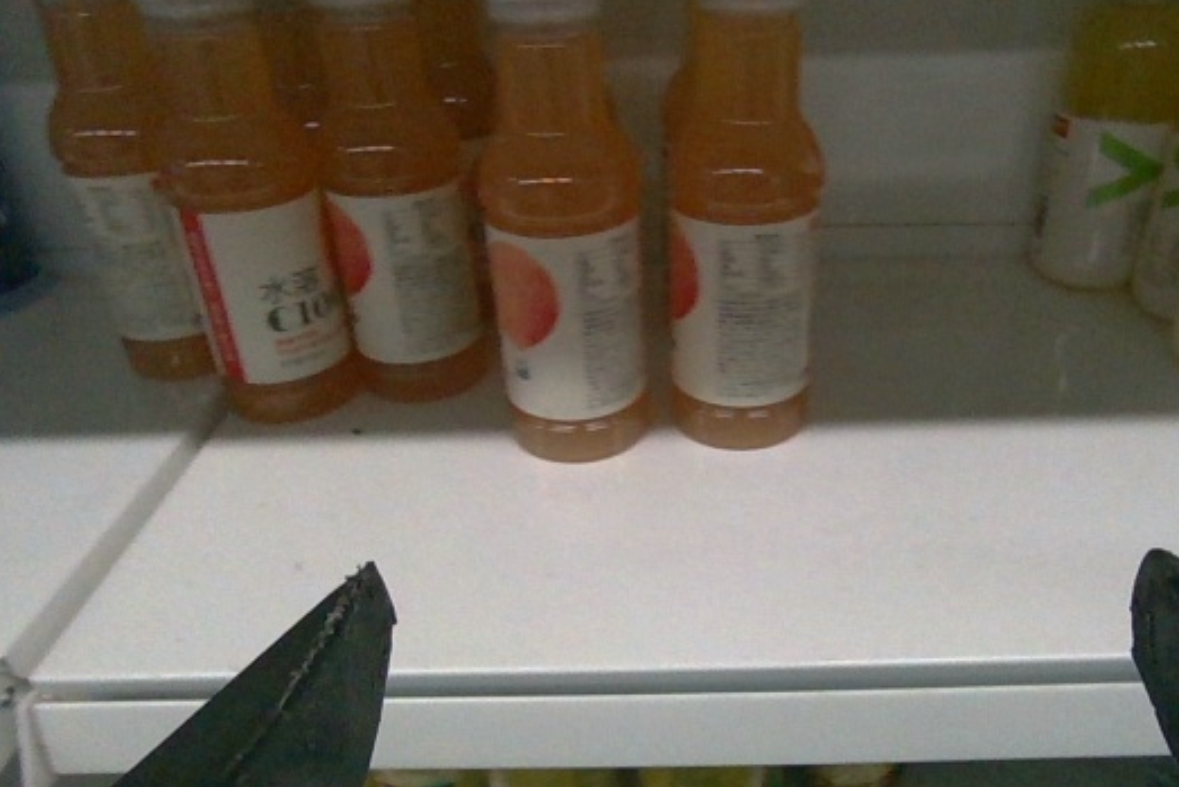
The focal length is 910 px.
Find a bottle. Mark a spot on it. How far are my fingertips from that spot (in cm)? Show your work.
Where the fingertips would meet: at (753, 614), depth ≈ 10.0 cm
Bottle: at (747, 165), depth ≈ 34.7 cm
Ahead = object depth − fingertip depth = 34.7 − 10.0 = 24.7 cm
Right of the fingertips ≈ 1.9 cm
Down from the fingertips ≈ -11.6 cm
Total distance = √(ahead² + right² + down²) = √(24.7² + 1.9² + (-11.6)²) = 27.4 cm
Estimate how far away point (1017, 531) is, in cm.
35.6
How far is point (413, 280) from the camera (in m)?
0.407
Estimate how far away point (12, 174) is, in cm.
53.9
